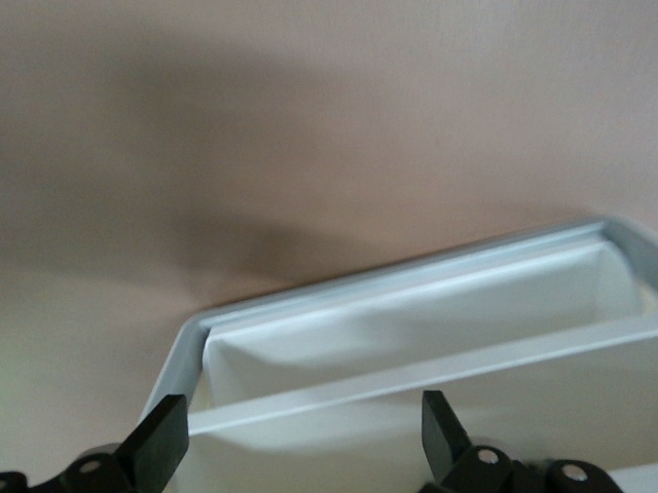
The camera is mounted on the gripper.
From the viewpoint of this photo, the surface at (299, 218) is 24 cm away.
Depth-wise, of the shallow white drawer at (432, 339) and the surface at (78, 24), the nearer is the surface at (78, 24).
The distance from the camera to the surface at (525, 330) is 24 cm.
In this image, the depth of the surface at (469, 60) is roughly 19 cm.
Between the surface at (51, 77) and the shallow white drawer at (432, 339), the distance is 25 cm.
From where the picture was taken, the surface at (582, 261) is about 23 cm away.
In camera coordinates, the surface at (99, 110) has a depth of 20 cm.
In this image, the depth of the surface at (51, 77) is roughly 20 cm.
